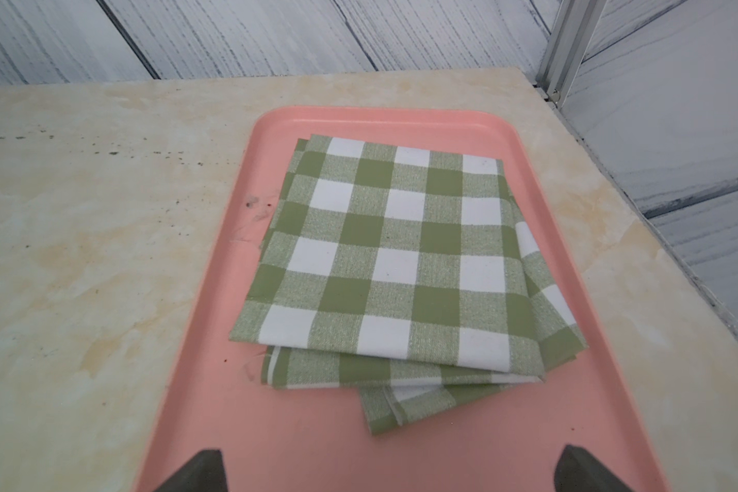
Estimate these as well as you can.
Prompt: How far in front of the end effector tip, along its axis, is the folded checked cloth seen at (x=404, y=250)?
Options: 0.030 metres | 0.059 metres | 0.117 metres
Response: 0.117 metres

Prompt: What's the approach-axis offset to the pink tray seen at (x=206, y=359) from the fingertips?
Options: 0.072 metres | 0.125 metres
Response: 0.072 metres

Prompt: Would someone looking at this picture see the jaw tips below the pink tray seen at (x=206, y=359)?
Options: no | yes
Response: yes

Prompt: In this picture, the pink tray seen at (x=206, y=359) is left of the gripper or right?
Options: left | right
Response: left

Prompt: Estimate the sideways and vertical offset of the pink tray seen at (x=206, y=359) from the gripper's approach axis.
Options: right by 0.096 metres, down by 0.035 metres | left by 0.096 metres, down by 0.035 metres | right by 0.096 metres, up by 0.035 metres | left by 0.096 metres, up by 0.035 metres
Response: left by 0.096 metres, down by 0.035 metres

